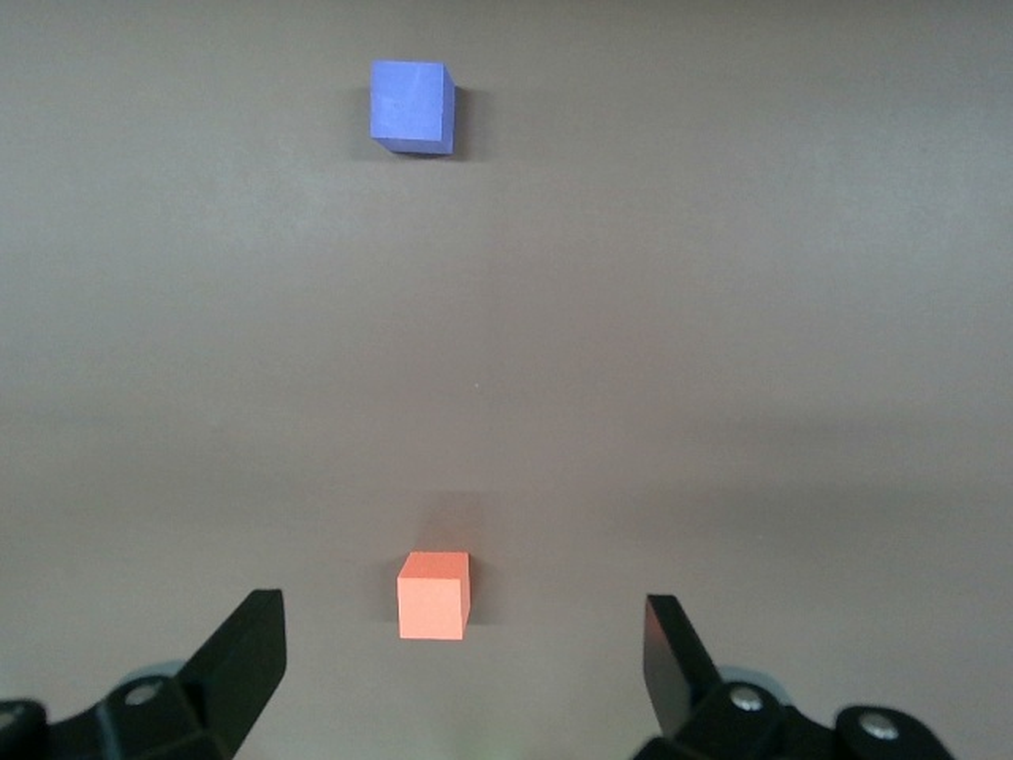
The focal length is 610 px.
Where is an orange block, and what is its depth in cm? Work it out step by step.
Position in the image: (434, 586)
Edges: (433, 553), (433, 638)
Apparent size = 638 − 553 = 85 px
Real size ≈ 8.1 cm
Distance from the camera = focal length × real size ÷ apparent size = 610 × 8.1 ÷ 85 = 58.1 cm
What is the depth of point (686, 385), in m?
0.588
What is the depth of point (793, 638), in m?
0.632
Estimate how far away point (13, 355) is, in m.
0.614
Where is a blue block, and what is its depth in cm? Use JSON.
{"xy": [413, 91], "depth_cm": 49.3}
